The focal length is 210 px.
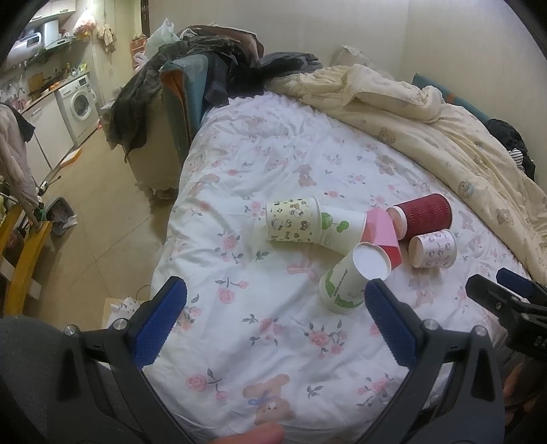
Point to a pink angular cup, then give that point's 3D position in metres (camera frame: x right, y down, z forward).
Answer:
(381, 231), at (0.151, 0.017, 0.274)

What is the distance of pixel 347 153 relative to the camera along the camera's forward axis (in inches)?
19.81

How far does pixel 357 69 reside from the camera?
560 mm

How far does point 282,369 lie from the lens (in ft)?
0.627

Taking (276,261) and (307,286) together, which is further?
(276,261)

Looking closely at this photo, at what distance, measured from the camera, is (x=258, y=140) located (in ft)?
1.670

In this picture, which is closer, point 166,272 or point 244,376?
point 244,376

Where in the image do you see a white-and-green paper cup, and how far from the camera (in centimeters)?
(354, 277), 20.6 centimeters

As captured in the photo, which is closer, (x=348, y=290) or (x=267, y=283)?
(x=348, y=290)

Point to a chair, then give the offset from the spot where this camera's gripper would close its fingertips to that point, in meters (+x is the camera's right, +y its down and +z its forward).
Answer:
(191,85), offset (-0.212, -0.372, 0.293)

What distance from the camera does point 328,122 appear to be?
0.613m

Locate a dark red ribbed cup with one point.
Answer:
[422,215]

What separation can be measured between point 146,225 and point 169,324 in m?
1.016

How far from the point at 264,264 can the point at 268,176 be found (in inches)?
7.25

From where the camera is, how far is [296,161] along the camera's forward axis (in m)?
0.450

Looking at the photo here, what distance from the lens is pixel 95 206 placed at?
96.2cm

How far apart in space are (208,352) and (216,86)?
0.786 m

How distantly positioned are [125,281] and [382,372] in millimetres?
958

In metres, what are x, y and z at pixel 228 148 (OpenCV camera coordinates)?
(-0.104, -0.159, 0.448)

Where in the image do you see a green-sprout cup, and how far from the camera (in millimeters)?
[340,229], 268 millimeters

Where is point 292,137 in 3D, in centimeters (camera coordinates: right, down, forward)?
(4.5, -21.6, 52.7)

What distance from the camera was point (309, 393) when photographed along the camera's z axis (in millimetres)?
168

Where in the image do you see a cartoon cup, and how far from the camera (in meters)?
(292, 220), 0.272 meters
